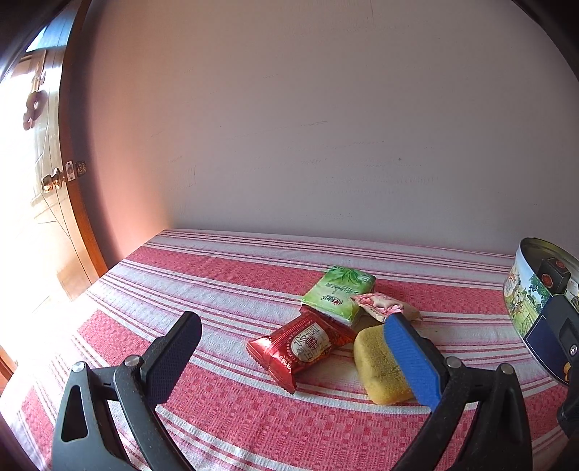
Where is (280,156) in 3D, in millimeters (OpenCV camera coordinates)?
(-16, -151, 343)

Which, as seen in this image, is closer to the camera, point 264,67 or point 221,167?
point 264,67

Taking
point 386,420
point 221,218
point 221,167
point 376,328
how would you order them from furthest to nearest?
point 221,218
point 221,167
point 376,328
point 386,420

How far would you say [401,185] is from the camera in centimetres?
30.8

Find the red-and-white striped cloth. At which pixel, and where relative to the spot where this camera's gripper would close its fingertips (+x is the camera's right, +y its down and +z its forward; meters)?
[224,290], offset (-0.082, 0.017, 0.136)

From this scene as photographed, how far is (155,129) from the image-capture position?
37.2cm

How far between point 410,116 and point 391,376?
1.085 ft

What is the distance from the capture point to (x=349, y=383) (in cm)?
15.1

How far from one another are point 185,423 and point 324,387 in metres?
0.116

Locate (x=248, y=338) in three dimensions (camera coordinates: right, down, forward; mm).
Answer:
(-41, 86, 200)

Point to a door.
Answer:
(54, 181)

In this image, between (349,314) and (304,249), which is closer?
(349,314)

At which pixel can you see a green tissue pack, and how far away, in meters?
[338, 294], 0.207 meters

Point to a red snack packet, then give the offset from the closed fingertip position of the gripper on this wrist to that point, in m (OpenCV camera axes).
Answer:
[304,344], offset (0.011, 0.038, 0.028)

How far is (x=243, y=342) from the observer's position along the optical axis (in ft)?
0.644

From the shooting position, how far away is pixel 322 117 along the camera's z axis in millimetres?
295

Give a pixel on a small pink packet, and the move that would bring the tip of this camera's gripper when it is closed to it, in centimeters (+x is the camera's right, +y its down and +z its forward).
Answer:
(380, 304), offset (7.6, 1.2, 4.3)

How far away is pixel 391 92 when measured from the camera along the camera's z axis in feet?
0.797

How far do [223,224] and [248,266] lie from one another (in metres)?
0.165

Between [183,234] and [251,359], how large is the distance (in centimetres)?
33.6

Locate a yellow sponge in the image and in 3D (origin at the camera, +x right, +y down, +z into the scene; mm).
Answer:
[376,366], at (62, 85, 137)

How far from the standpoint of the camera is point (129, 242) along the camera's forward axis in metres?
0.580

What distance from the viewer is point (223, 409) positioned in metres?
0.135
